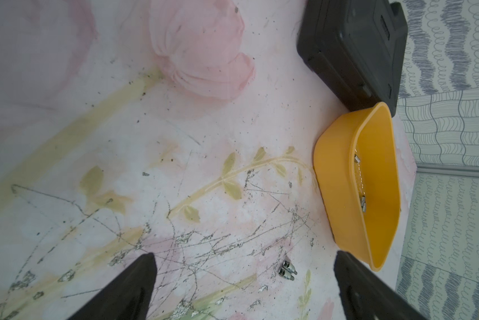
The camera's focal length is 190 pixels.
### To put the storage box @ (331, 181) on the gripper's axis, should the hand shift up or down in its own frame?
Go down.

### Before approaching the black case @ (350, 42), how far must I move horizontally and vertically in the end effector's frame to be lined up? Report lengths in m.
Shift 0.125 metres right and 0.098 metres up.

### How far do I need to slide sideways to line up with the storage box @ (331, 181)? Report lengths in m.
My estimate is 0.125 metres right.

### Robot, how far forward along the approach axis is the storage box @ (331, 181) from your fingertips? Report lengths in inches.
Something like 6.7 inches.

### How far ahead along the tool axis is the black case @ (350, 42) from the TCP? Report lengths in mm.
The black case @ (350, 42) is 197 millimetres ahead.

